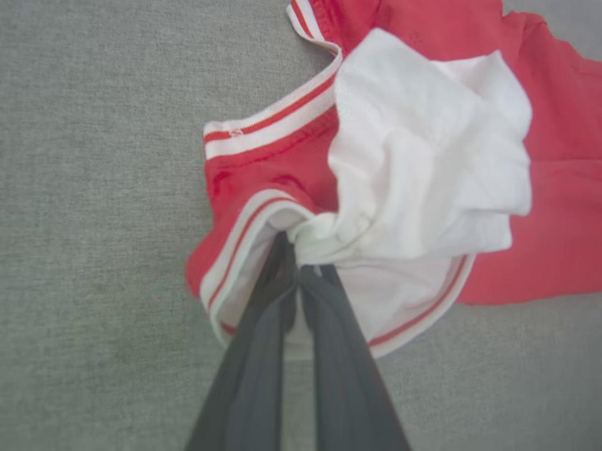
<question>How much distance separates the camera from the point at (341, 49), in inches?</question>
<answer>Approx. 7.4 inches.</answer>
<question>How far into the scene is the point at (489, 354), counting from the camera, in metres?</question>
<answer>Approx. 0.184 metres.</answer>
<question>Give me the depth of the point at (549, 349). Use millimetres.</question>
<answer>Approx. 199 millimetres.</answer>
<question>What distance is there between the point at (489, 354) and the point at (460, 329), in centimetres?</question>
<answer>Approx. 2.7 centimetres.</answer>
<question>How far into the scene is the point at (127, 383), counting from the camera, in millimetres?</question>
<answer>Approx. 131 millimetres.</answer>
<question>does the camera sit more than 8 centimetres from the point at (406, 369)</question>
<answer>Yes.</answer>
